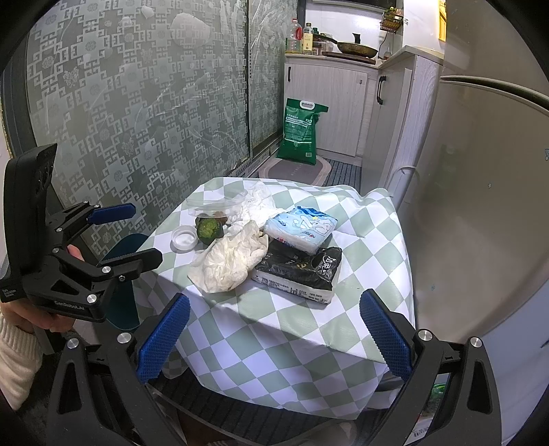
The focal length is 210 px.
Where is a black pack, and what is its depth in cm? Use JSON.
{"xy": [298, 271], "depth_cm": 16.8}
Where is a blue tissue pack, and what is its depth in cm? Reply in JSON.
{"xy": [302, 226], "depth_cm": 19.9}
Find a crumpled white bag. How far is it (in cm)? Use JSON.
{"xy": [232, 262], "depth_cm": 16.4}
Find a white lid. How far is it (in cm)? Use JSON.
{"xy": [184, 238], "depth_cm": 22.3}
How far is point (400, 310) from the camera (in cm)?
15.1
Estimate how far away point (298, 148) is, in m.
1.273
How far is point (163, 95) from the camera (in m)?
0.443
